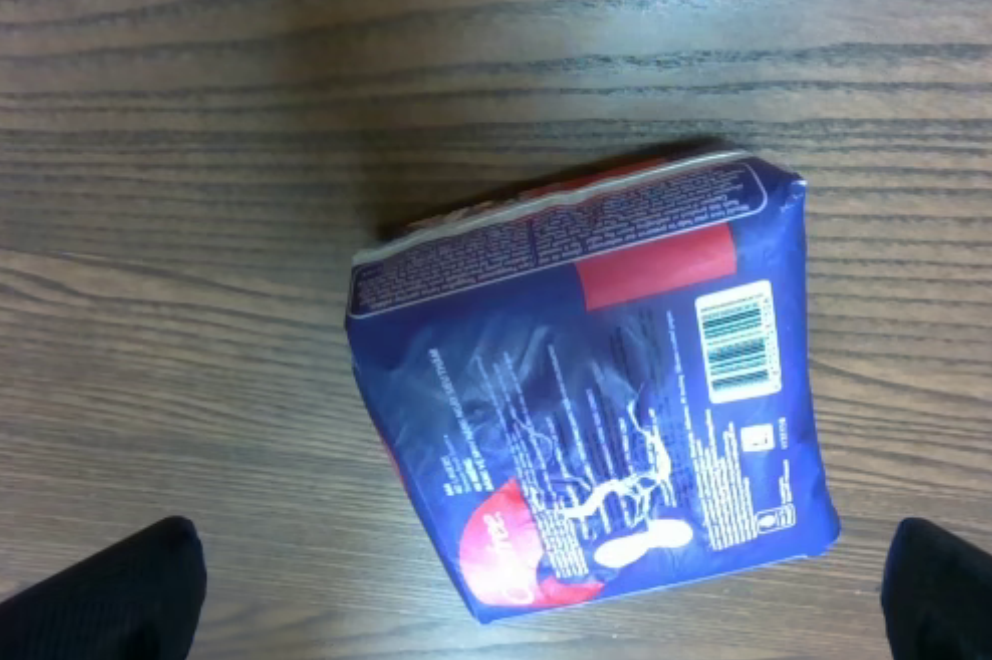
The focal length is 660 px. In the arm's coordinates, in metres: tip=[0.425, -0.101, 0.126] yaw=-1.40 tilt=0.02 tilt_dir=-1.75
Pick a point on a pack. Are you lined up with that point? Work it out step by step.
Pack: at (575, 321)
Where the gripper would land: (520, 328)
Gap right in the picture ≈ 0.013 m
Gap up in the picture ≈ 0.002 m
Picture right, in the arm's axes = (cos(yaw), sin(yaw)) = (cos(-1.40), sin(-1.40)) = (0.170, -0.985)
Picture up, in the arm's axes = (-sin(yaw), cos(yaw)) = (0.985, 0.170)
Move = gap right × picture right + gap up × picture up = 0.013 × (0.170, -0.985) + 0.002 × (0.985, 0.170) = (0.004, -0.012) m
Goal = tip + move = (0.425, -0.101) + (0.004, -0.012) = (0.429, -0.113) m
Length of the move = √(0.004² + (-0.012)²) = 0.013 m
Lined up (within 0.02 m)? 0.013 < 0.02, so yes
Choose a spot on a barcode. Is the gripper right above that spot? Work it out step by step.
Barcode: at (735, 311)
Where the gripper would land: (520, 328)
Gap right in the picture ≈ 0.053 m
Gap up in the picture ≈ 0.005 m
Picture right, in the arm's axes = (cos(yaw), sin(yaw)) = (cos(-1.40), sin(-1.40)) = (0.170, -0.985)
Picture up, in the arm's axes = (-sin(yaw), cos(yaw)) = (0.985, 0.170)
Move = gap right × picture right + gap up × picture up = 0.053 × (0.170, -0.985) + 0.005 × (0.985, 0.170) = (0.014, -0.051) m
Goal = tip + move = (0.425, -0.101) + (0.014, -0.051) = (0.439, -0.152) m
Length of the move = √(0.014² + (-0.051)²) = 0.053 m
Lined up (within 0.02 m)? 0.053 ≥ 0.02, so no
